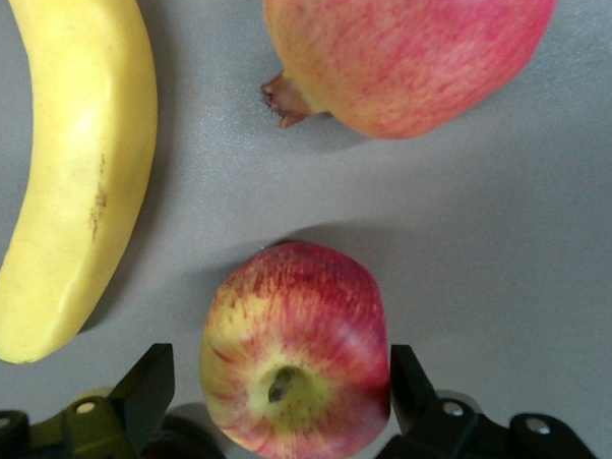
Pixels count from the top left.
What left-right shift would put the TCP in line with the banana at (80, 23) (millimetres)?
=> Something like 62 millimetres to the left.
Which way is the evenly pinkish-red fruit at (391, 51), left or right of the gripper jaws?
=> The evenly pinkish-red fruit at (391, 51)? right.
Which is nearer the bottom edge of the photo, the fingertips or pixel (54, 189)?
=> The fingertips are nearer the bottom of the photo than pixel (54, 189).
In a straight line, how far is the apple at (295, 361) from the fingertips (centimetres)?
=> Around 4.8 centimetres, I'd say.
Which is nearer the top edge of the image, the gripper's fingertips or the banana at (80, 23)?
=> The banana at (80, 23) is closer to the top edge than the gripper's fingertips.
